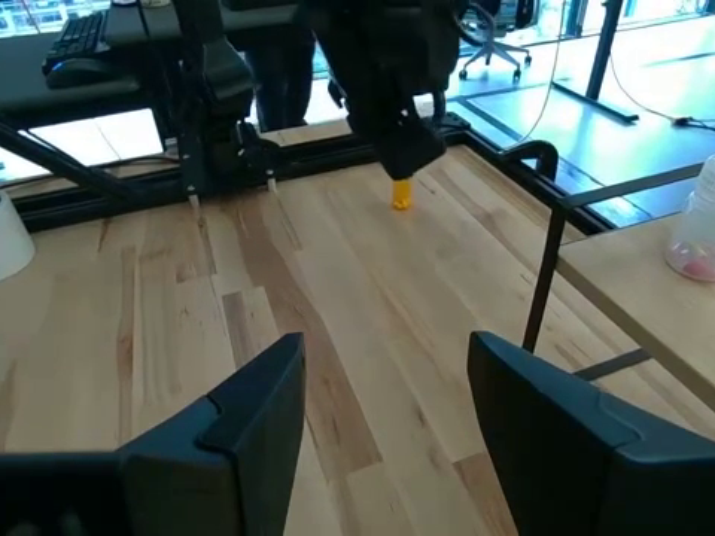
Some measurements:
The spot at <660, 46> vs the spot at <212, 198>: is the first one farther from the camera?
Answer:
yes
Need depth of the spot at <118, 234> from the camera. (Unit: cm) Just the number.
Answer:
58.8
Camera-to-spot at <690, 30> range in cm? Just the number.
Answer:
376.7
Please identify which of the spot at <645, 100> and the spot at <396, 273> is nearest the camera.
Answer:
spot at <396, 273>
Report the depth value at the spot at <396, 125>. (Unit: cm) Just the number.
Answer:
50.2
Estimate how far the spot at <212, 198> lies from the spot at <660, 46> in the physical scene. (Unit: cm) Just the number.
Answer:
415.0
